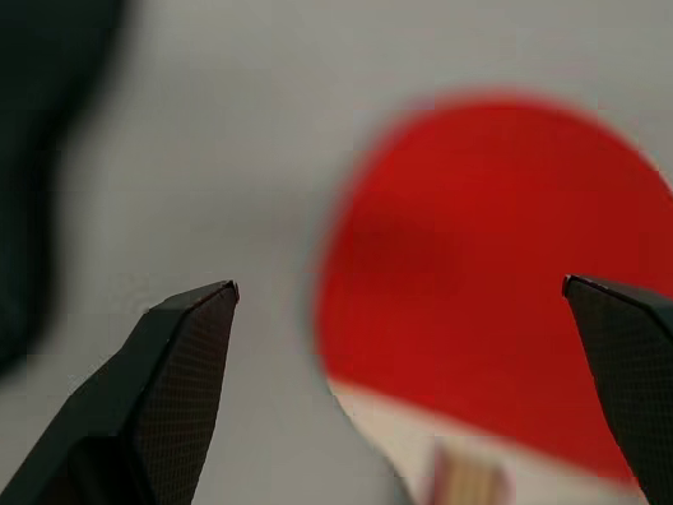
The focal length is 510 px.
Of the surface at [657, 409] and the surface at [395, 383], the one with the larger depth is the surface at [395, 383].
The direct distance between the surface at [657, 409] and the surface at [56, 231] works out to 19.9 cm.
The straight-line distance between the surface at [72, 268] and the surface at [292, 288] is 8.4 cm.
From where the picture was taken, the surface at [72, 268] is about 19.0 cm away.
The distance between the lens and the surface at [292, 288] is 18.7 cm.
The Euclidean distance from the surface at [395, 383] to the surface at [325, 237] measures 6.0 cm.
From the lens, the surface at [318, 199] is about 20.0 cm away.
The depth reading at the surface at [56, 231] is 19.4 cm.
